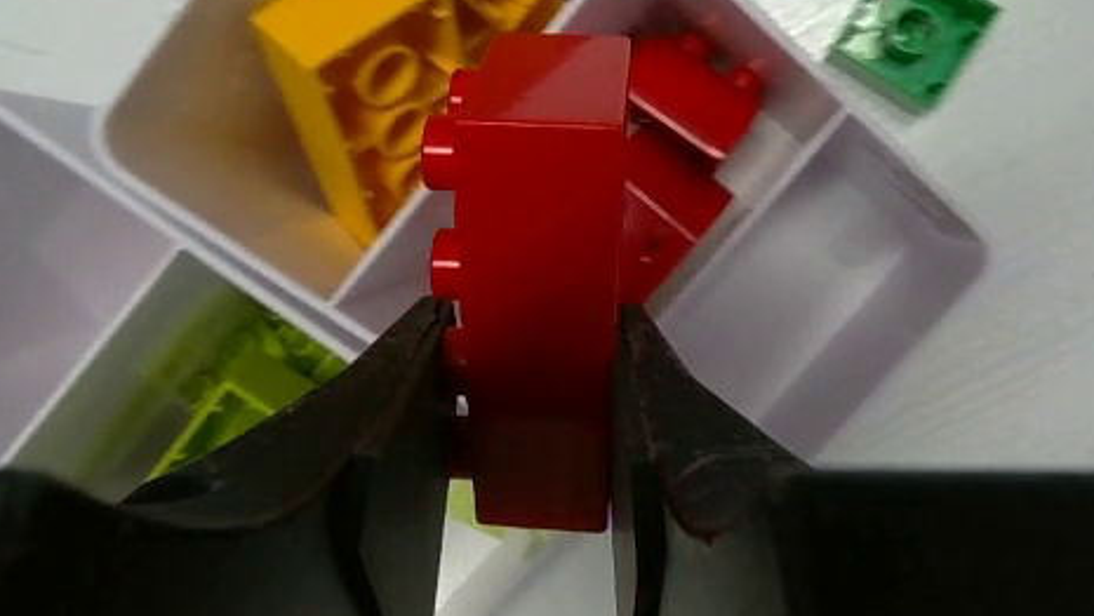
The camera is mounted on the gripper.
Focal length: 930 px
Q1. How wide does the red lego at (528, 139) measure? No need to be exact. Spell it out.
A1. Twenty-three millimetres.

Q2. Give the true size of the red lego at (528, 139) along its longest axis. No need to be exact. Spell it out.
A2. Seventy-one millimetres.

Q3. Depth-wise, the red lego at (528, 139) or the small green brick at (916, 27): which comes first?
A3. The red lego.

